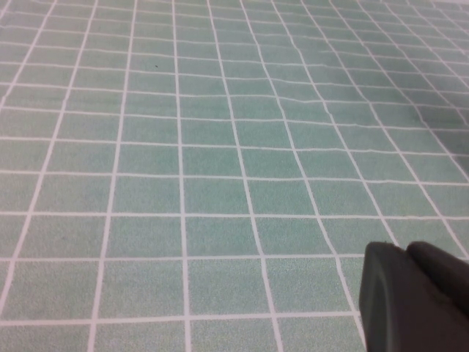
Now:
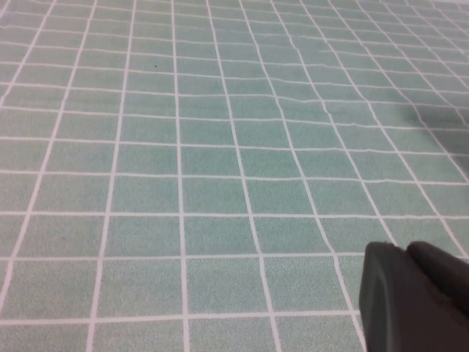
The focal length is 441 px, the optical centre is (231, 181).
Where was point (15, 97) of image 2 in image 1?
[16, 97]
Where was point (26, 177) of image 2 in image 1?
[27, 178]
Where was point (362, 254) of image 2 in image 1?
[363, 254]
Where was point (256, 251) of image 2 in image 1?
[257, 252]
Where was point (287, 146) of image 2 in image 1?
[288, 146]
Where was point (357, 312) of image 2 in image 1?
[359, 313]
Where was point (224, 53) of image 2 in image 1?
[225, 54]
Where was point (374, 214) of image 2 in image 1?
[376, 214]
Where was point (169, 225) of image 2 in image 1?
[171, 226]
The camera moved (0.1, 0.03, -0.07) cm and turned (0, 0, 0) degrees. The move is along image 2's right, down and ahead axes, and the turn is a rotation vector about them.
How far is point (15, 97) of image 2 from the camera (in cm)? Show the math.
Same point in image 1: (16, 97)
Lens distortion: small
Corrected for the turn = (16, 97) rotated by (0, 0, 0) degrees = (16, 97)
Shift in x = 16 - 15 = 1 px, too small to triangulate
Depth ≈ 35.3 cm
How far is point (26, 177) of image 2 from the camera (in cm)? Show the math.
Same point in image 1: (27, 178)
Lens distortion: small
Corrected for the turn = (27, 178) rotated by (0, 0, 0) degrees = (27, 178)
Shift in x = 27 - 26 = 1 px, too small to triangulate
Depth ≈ 28.7 cm
